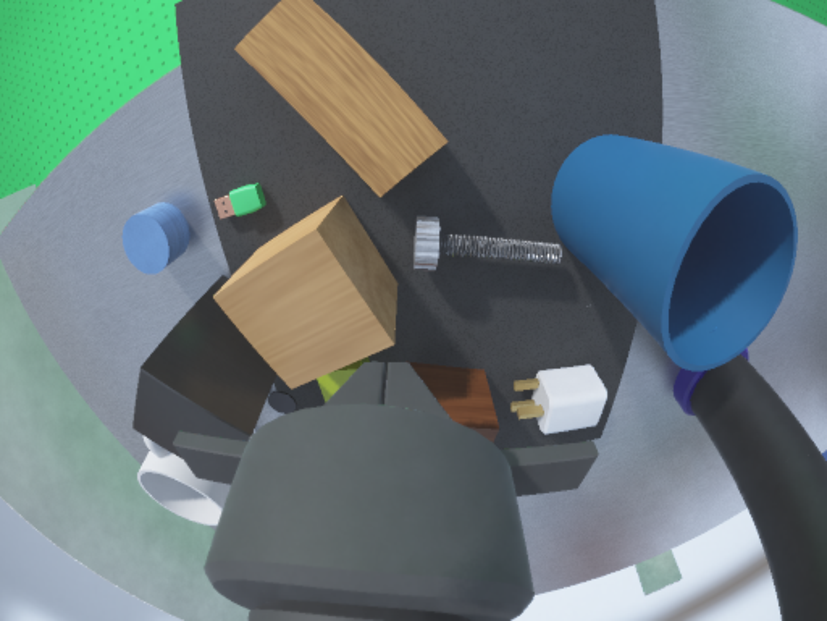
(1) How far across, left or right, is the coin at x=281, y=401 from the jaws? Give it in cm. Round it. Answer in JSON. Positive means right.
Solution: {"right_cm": -9}
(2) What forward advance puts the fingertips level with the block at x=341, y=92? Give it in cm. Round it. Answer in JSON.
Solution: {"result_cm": 6}
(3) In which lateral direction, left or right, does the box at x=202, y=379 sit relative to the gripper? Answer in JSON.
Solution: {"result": "left"}
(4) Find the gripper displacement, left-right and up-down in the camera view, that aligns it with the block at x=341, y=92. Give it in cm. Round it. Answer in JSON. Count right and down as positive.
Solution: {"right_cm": -2, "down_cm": -10}
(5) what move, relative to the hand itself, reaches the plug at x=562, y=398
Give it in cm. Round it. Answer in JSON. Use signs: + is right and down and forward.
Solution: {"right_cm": 11, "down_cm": 8, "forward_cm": 5}
